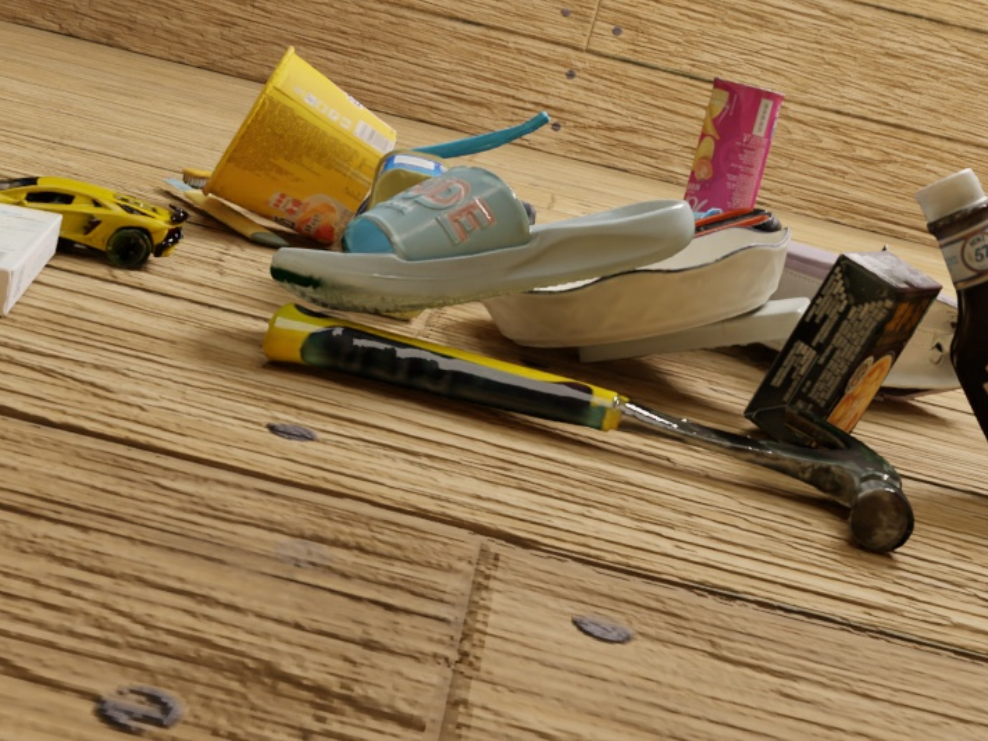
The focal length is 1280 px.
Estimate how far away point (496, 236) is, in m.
0.677
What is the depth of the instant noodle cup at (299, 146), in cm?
101.2
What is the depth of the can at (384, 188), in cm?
84.9
